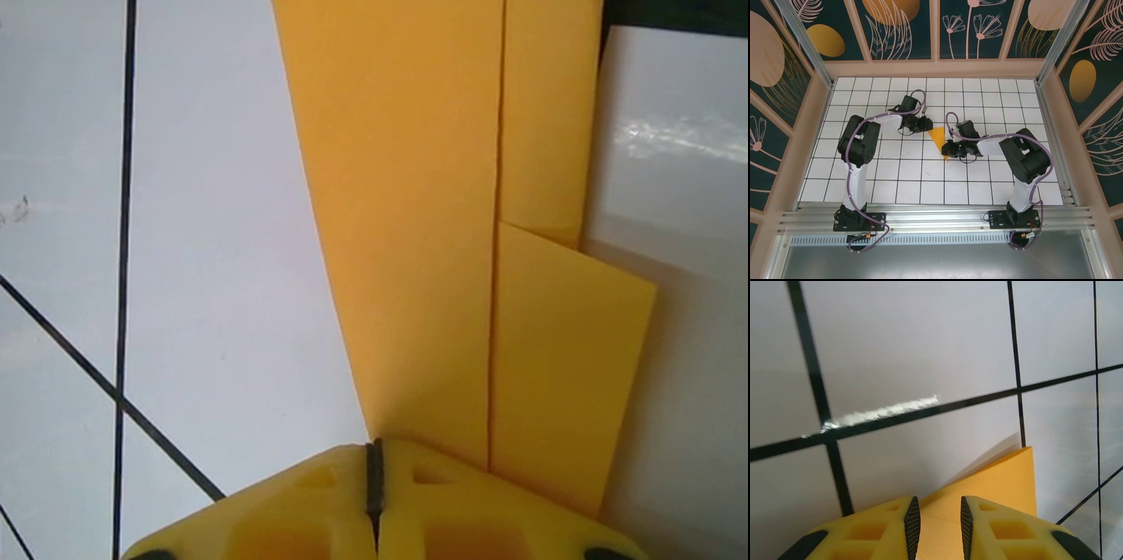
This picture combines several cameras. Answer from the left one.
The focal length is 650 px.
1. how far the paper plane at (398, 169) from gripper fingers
That's about 4.5 cm.
